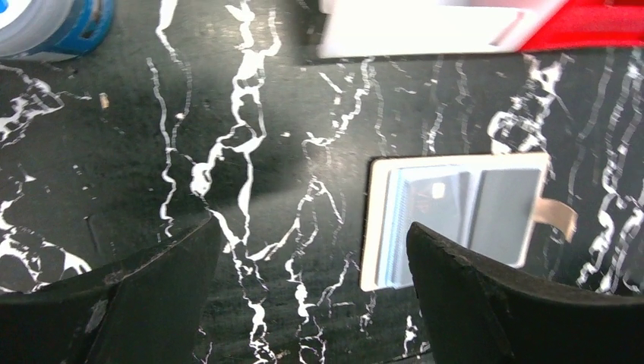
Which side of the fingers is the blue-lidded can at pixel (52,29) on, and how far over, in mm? left: 87 mm
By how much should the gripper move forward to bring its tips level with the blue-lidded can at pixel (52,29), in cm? approximately 2.9 cm
